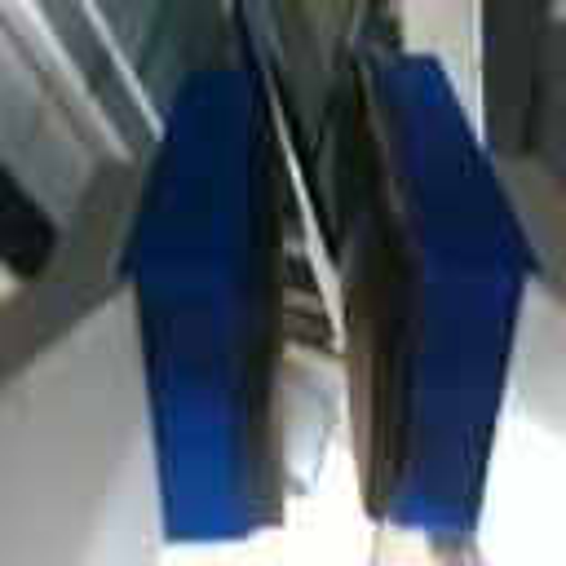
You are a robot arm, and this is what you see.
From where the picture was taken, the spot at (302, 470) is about 17.2 cm away.
